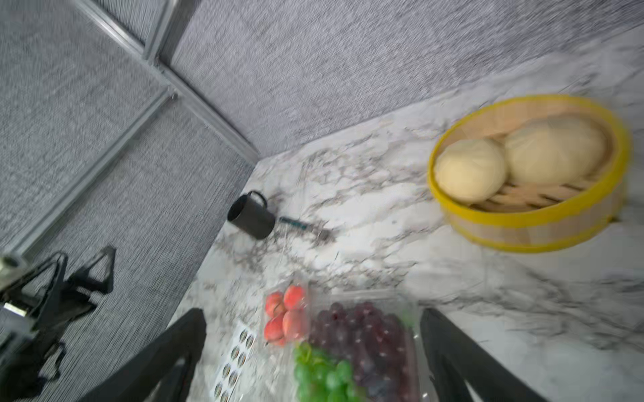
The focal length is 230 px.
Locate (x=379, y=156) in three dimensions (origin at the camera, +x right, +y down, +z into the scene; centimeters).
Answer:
(14.3, -7.9, 49.4)

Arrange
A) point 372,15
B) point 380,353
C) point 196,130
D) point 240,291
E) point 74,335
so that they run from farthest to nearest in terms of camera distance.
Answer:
point 196,130
point 74,335
point 240,291
point 372,15
point 380,353

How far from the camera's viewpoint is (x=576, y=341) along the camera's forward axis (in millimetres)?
194

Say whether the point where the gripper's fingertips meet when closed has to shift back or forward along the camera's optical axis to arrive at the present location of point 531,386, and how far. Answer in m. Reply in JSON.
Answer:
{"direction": "forward", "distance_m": 0.101}

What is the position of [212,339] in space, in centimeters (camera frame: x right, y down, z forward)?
(-23.5, 31.3, 52.2)

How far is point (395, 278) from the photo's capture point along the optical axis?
0.325 m

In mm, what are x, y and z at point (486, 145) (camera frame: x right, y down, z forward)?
(201, -54, 261)

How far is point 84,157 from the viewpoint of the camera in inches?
25.67

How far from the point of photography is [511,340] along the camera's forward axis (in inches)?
8.61

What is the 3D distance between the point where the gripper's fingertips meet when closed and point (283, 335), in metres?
0.304

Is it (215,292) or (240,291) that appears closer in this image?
(240,291)

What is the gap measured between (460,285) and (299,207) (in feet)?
1.294

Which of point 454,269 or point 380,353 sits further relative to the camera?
point 454,269

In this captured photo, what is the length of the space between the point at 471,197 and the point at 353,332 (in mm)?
197

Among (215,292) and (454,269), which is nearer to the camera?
(454,269)

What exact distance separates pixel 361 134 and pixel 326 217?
234mm

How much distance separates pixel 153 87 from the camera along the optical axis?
0.787 meters

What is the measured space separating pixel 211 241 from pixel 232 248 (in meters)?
0.235

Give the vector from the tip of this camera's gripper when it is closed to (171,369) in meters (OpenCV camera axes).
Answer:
(-0.048, 0.004, -0.019)

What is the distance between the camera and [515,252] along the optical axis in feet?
0.825

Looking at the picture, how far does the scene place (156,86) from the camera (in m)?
0.794

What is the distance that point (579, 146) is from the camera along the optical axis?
0.215 meters

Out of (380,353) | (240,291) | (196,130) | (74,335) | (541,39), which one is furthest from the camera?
(196,130)

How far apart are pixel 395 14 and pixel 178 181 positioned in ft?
2.643

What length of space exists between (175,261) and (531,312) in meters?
0.911

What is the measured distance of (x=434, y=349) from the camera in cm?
9.2

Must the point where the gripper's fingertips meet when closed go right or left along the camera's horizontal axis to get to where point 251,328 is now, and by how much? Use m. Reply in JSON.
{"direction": "left", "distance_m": 0.127}
